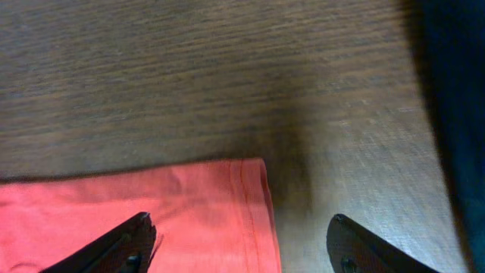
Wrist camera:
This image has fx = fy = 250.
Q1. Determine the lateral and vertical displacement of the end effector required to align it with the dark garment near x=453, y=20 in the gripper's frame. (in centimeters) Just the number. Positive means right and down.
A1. (8.6, -7.3)

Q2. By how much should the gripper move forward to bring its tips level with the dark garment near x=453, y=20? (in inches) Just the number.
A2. 1.5

